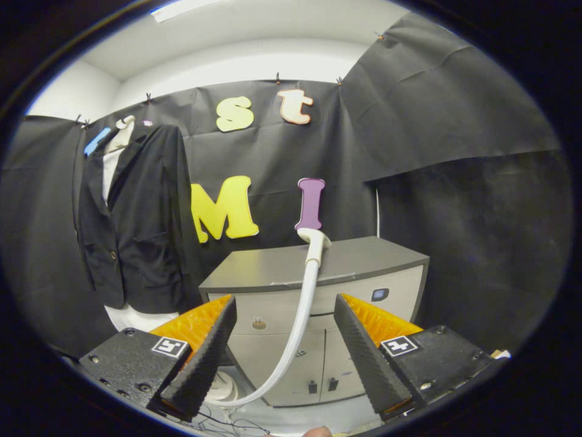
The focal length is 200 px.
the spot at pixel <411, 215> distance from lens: 71 centimetres
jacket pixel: <134, 218>
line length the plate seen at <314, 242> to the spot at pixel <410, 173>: No plate in this image
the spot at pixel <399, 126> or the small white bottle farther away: No small white bottle in view
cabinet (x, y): <282, 267>
